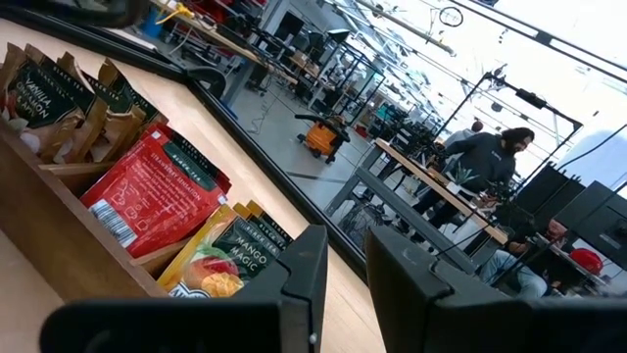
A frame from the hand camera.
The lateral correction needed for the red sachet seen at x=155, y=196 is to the left.
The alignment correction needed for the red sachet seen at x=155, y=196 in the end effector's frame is 10.8cm left and 2.2cm down.
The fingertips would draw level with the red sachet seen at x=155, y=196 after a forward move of 7.8cm.
